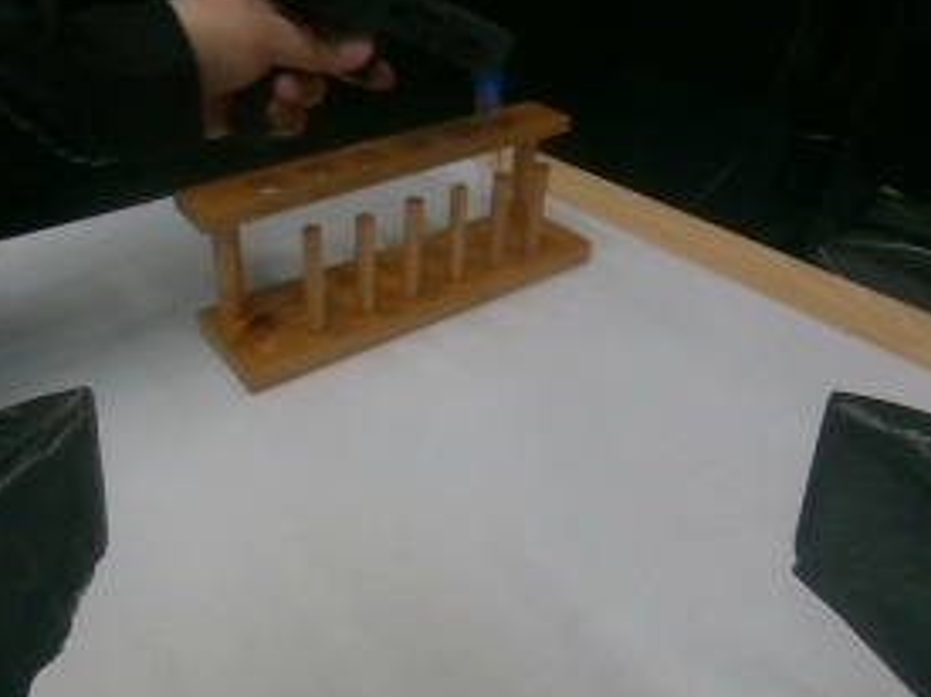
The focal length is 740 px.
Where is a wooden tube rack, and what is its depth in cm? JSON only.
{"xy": [289, 326], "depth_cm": 39.1}
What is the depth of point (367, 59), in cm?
36.7
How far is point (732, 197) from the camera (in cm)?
152.4
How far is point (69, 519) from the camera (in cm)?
8.0
